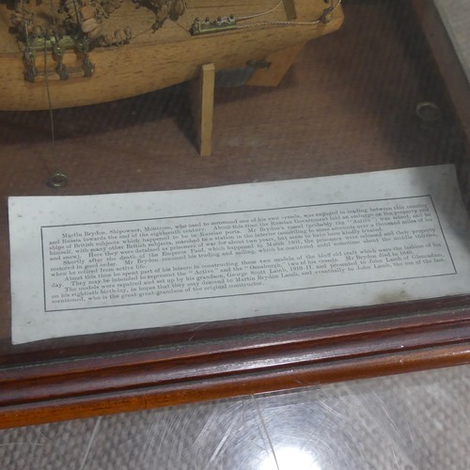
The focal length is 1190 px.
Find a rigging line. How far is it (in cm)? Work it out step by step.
Position in the image: (50, 110)
Endpoints: (44, 36), (56, 170)
Span in pixels = sqrt((56 - 44)^2 + (170 - 36)^2) = 135 px
Physical span ≈ 7.2 cm
Distance from the camera = focal length * physical span / span in pixels = 1190 * 7.2 / 135 = 63.5 cm
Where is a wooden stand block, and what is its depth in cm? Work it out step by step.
Position in the image: (204, 107)
Endpoints: (203, 156), (205, 64)
Span in pixels = sqrt((205 - 203)^2 + (156 - 64)^2) = 92 px
Physical span ≈ 4.9 cm
Distance from the camera = focal length * physical span / span in pixels = 1190 * 4.9 / 92 = 63.4 cm
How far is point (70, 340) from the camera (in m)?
0.581
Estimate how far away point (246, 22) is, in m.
0.608
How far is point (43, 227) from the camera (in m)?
0.609
